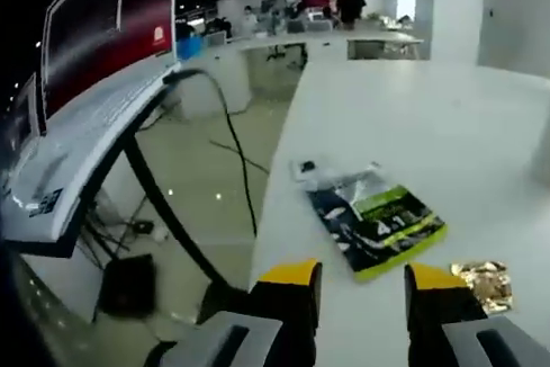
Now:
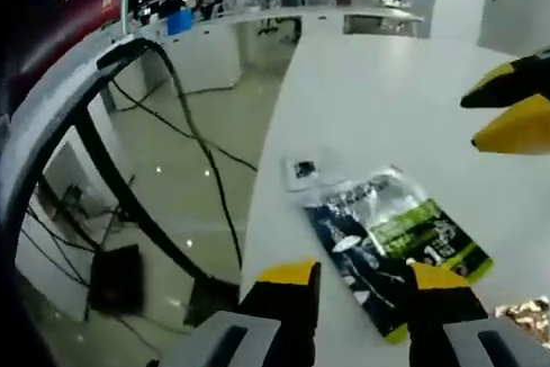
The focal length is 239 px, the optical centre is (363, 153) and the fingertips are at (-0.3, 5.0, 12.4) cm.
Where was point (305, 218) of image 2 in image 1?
[306, 198]
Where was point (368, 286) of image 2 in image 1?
[348, 240]
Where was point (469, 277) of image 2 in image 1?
[428, 238]
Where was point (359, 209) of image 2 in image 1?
[346, 192]
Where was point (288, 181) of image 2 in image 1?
[295, 175]
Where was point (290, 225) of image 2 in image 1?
[295, 203]
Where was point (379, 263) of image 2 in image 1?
[357, 226]
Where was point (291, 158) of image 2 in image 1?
[297, 160]
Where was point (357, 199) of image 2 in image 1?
[344, 185]
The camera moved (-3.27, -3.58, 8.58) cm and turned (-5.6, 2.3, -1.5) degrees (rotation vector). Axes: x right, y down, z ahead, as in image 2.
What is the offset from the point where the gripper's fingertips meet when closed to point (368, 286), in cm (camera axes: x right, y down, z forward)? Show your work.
In image 1: (348, 240)
Lens distortion: too large to triangulate
Depth ≈ 16.8 cm
Right of the camera ≈ 0.4 cm
Down from the camera ≈ 10.5 cm
Offset = (right, down, depth) − fingertips = (0.4, 10.5, 16.8) − (-0.3, 5.0, 12.4) = (0.7, 5.5, 4.4) cm
Would the fingertips close on that exact spot? no
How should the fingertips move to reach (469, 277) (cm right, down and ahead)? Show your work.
In image 1: (428, 238)
Lens distortion: too large to triangulate
Depth ≈ 17.2 cm
Right of the camera ≈ 9.1 cm
Down from the camera ≈ 10.7 cm
Offset = (right, down, depth) − fingertips = (9.1, 10.7, 17.2) − (-0.3, 5.0, 12.4) = (9.4, 5.7, 4.8) cm
Would the fingertips close on that exact spot? no
